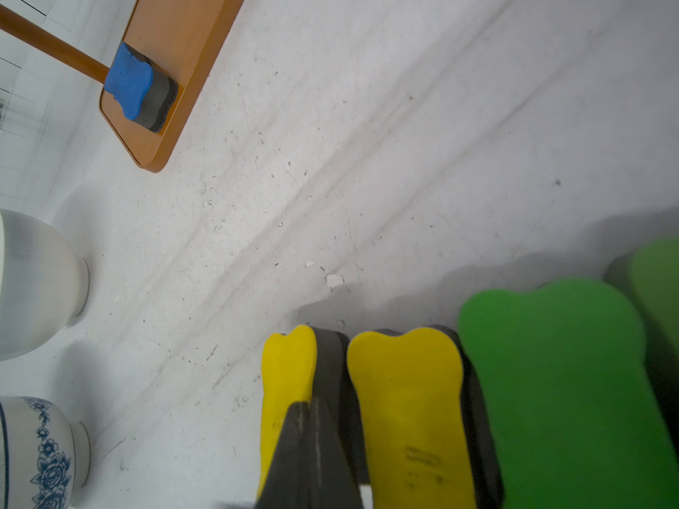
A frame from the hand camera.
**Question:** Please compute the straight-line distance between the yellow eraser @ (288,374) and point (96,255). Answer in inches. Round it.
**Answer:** 10 inches

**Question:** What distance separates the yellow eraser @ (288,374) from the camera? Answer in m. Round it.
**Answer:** 0.10 meters

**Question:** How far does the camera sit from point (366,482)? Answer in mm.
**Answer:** 96 millimeters

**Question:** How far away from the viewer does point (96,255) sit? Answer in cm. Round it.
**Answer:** 25 centimeters

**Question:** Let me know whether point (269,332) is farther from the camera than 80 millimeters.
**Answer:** Yes

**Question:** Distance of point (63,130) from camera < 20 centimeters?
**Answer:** No

